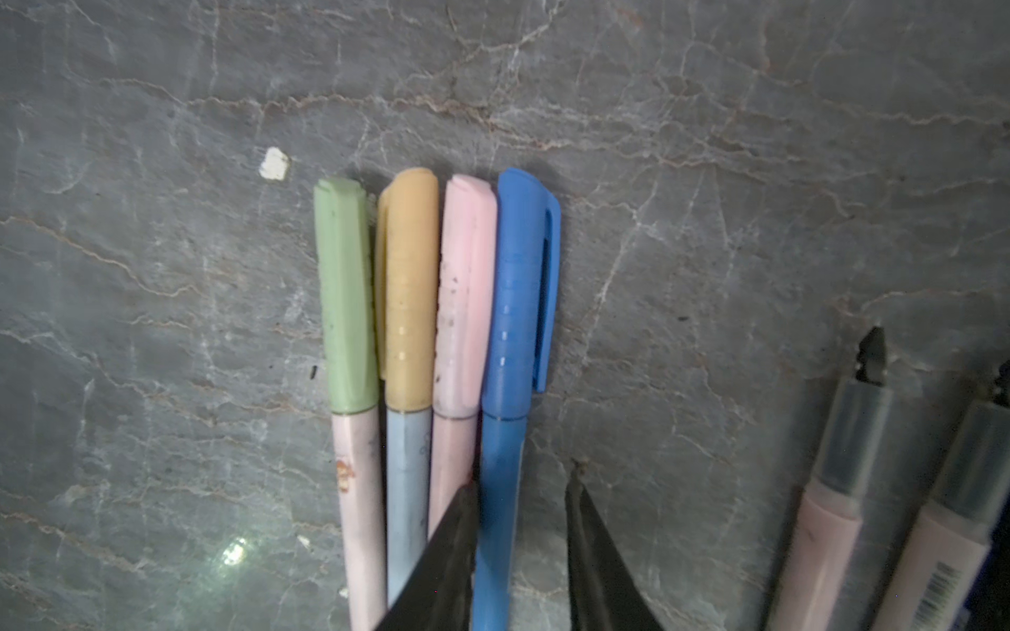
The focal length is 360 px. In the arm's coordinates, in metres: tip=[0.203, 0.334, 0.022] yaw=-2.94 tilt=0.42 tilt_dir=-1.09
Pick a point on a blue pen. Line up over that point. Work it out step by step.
Blue pen: pixel (501, 464)
Going straight down, the gripper lands at: (514, 505)
Error right in the image ≈ -0.004 m
Error up in the image ≈ 0.011 m
Image right, in the arm's axes = (cos(yaw), sin(yaw)) = (cos(-2.94), sin(-2.94)) = (-0.980, -0.200)
Image up, in the arm's axes = (-sin(yaw), cos(yaw)) = (0.200, -0.980)
Move = error right × image right + error up × image up = -0.004 × (-0.980, -0.200) + 0.011 × (0.200, -0.980) = (0.006, -0.010) m
New position = tip + move = (0.203, 0.334) + (0.006, -0.010) = (0.209, 0.324) m
Distance to move = √(0.006² + (-0.010)²) = 0.012 m
Already lined up (within 0.02 m)? 0.012 < 0.02, so yes
